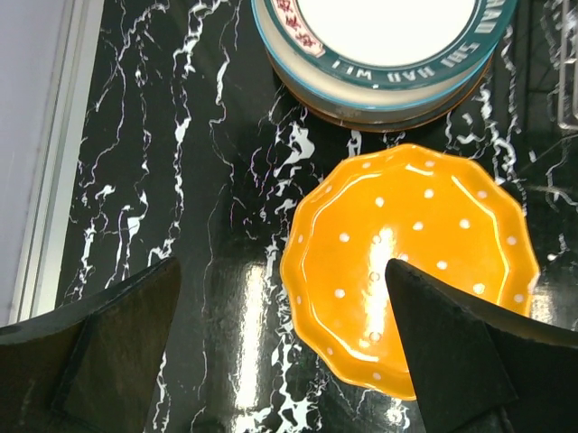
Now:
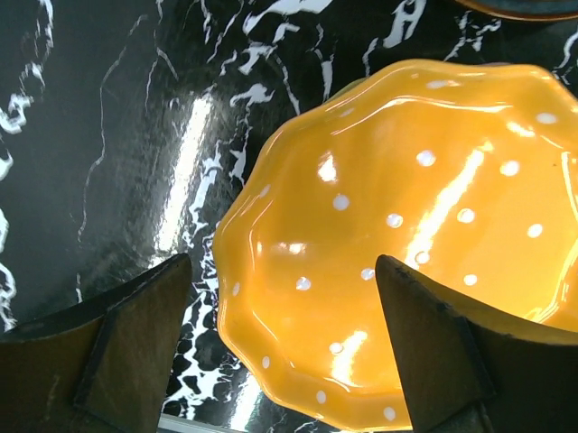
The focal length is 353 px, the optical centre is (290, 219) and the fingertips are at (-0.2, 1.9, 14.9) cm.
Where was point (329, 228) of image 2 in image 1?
[342, 254]
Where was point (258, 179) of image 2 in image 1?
[295, 232]
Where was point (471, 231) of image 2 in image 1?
[425, 233]
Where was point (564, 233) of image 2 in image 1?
[482, 220]
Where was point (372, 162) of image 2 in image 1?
[353, 211]
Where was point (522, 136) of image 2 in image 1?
[425, 176]
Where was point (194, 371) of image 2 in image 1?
[289, 403]
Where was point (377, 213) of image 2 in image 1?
[366, 238]
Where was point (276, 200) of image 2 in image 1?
[309, 244]
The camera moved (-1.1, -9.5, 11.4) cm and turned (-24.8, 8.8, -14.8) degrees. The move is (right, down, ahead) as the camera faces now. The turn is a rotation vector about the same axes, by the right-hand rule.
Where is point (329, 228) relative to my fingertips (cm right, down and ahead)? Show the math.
Match in image 1: (342, 254)
Lens distortion: small
Without the rotation = (342, 254) rotated by (24.8, -8.8, 14.8) degrees = (298, 104)
Parallax in y = 104 − 228 = -124 px
Pixels from centre = 104 − 219 = -115 px
Depth = (focal length × move down − pixels from centre × move ahead) ÷ parallax = (353 × (-9.5) − (-115) × 11.4) ÷ (-124) = (-3353.5 − (-1311)) ÷ (-124) = -2042.5 ÷ (-124) = 16.5 cm
Right of the camera = (x − centre x) × depth ÷ focal length = (329 − 290) × 16.5 ÷ 353 = 1.8 cm
Down from the camera = (y − centre y) × depth ÷ focal length = (228 − 219) × 16.5 ÷ 353 = 0.4 cm
From the fingertips = (right, down, depth) − fingertips = (1.8, 0.4, 16.5) − (-0.2, 1.9, 14.9) = (2.0, -1.5, 1.6) cm
Between the fingers? no
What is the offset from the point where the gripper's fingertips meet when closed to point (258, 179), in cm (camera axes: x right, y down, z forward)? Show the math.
Match in image 1: (295, 232)
Lens distortion: small
Without the rotation = (295, 232) rotated by (24.8, -8.8, 14.8) degrees = (256, 66)
Parallax in y = 66 − 179 = -113 px
Pixels from centre = 66 − 219 = -153 px
Depth = (focal length × move down − pixels from centre × move ahead) ÷ parallax = (353 × (-9.5) − (-153) × 11.4) ÷ (-113) = (-3353.5 − (-1744.2)) ÷ (-113) = -1609.3 ÷ (-113) = 14.2 cm
Right of the camera = (x − centre x) × depth ÷ focal length = (258 − 290) × 14.2 ÷ 353 = -1.3 cm
Down from the camera = (y − centre y) × depth ÷ focal length = (179 − 219) × 14.2 ÷ 353 = -1.6 cm
From the fingertips = (right, down, depth) − fingertips = (-1.3, -1.6, 14.2) − (-0.2, 1.9, 14.9) = (-1.1, -3.5, -0.7) cm
Between the fingers? no
